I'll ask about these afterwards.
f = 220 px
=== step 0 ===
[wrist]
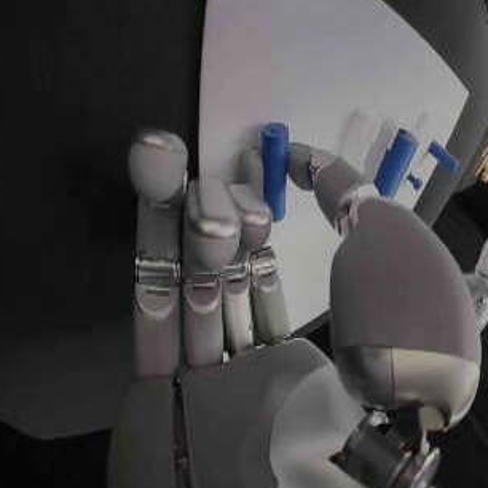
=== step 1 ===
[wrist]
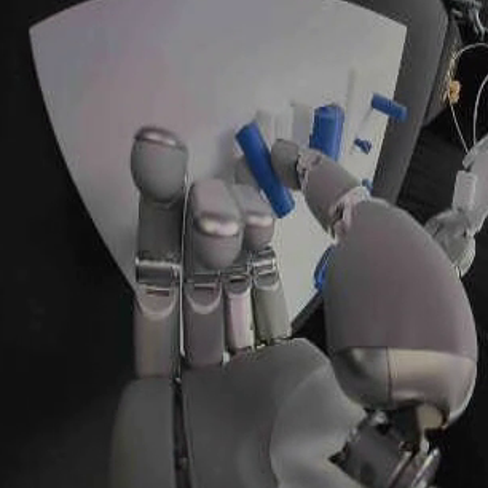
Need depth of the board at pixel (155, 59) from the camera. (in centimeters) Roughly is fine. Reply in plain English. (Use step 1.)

Somewhere near 9 cm.

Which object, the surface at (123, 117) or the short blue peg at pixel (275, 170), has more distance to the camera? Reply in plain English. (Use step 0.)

The short blue peg at pixel (275, 170), it's more distant.

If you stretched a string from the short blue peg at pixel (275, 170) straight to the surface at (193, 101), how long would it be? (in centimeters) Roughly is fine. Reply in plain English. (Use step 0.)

Estimated: 6 cm.

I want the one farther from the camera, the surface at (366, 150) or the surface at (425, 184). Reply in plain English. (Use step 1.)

The surface at (425, 184) is the farther one.

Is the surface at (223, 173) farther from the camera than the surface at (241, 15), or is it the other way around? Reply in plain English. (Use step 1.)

The surface at (223, 173), it's more distant.

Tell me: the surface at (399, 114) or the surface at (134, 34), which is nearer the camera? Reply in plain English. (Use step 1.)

It looks like the surface at (134, 34) is nearer.

